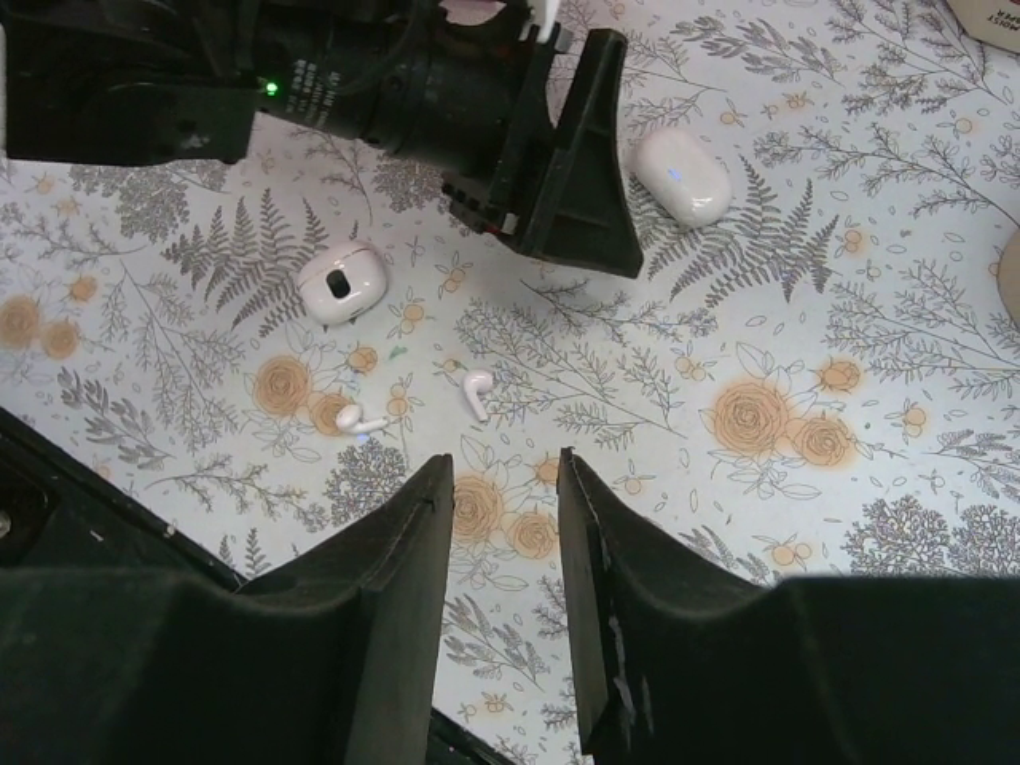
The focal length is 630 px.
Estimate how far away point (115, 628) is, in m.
0.032
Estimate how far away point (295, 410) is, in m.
0.402
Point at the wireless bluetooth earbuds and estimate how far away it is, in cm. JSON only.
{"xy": [475, 392], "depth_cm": 37.7}
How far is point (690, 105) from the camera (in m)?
0.395
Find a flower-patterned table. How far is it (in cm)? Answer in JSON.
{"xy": [893, 319], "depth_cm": 35.5}
